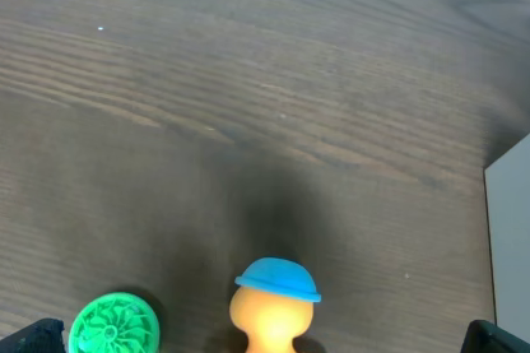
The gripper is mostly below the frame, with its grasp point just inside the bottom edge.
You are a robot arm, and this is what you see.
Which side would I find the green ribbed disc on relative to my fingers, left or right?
Left for the green ribbed disc.
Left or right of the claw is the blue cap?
From what I can see, right.
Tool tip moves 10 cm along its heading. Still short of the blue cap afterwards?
Yes.
